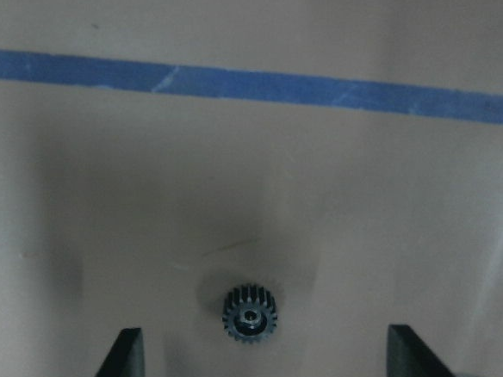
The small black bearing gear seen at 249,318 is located 8 mm from the end effector's fingertips.
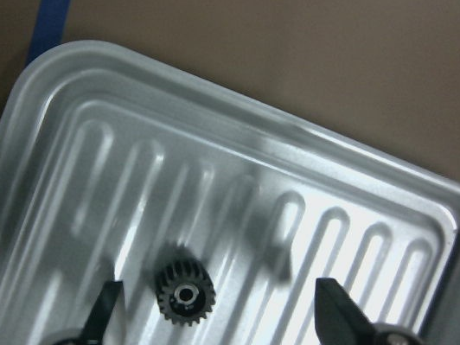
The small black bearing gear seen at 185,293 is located 17 mm from the end effector's fingertips.
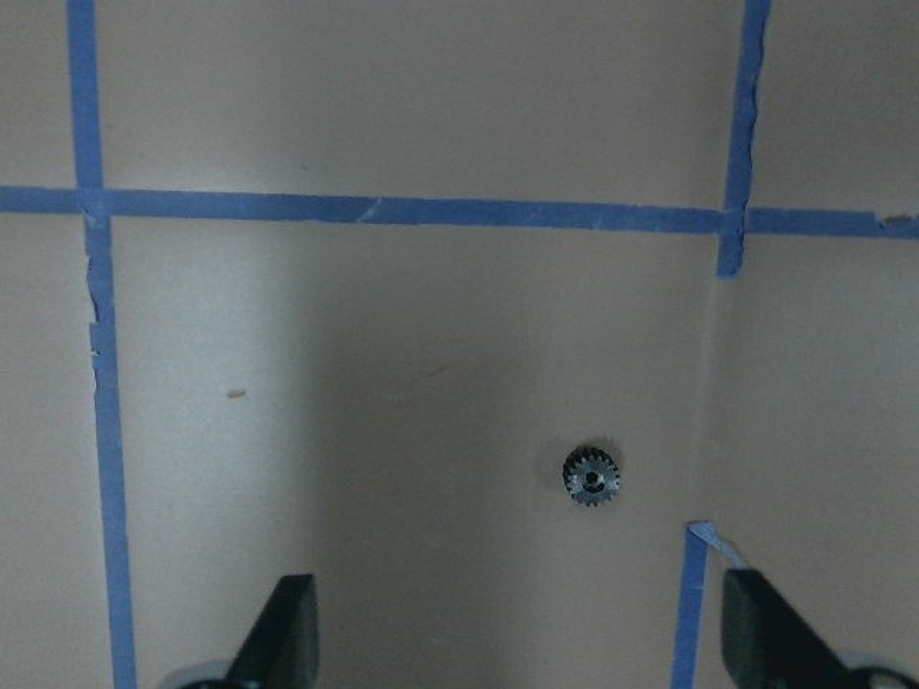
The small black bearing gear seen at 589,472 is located 111 mm from the end effector's fingertips.
